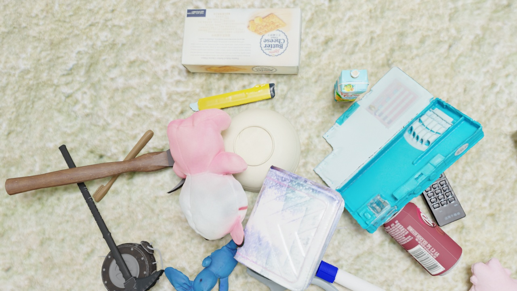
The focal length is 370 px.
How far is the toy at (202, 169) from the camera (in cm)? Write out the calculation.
Edge pixels: (212, 109), (237, 245)
Real span ≈ 22.0 cm
Span in pixels = √((237 − 212)² + (245 − 109)²) = 138 px
Distance from the camera = focal length × real span / span in pixels = 370 × 22.0 / 138 = 59.0 cm
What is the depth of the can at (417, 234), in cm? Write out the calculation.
Edge pixels: (397, 214), (452, 267)
Real span ≈ 12.2 cm
Span in pixels = √((452 − 397)² + (267 − 214)²) = 76 px
Distance from the camera = focal length × real span / span in pixels = 370 × 12.2 / 76 = 59.4 cm
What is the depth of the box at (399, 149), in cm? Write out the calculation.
Edge pixels: (347, 211), (459, 111)
Real span ≈ 24.6 cm
Span in pixels = √((459 − 347)² + (211 − 111)²) = 150 px
Distance from the camera = focal length × real span / span in pixels = 370 × 24.6 / 150 = 60.7 cm
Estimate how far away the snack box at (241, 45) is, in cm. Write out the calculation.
Edge pixels: (183, 41), (300, 41)
Real span ≈ 21.0 cm
Span in pixels = 300 − 183 = 117 px
Distance from the camera = focal length × real span / span in pixels = 370 × 21.0 / 117 = 66.4 cm
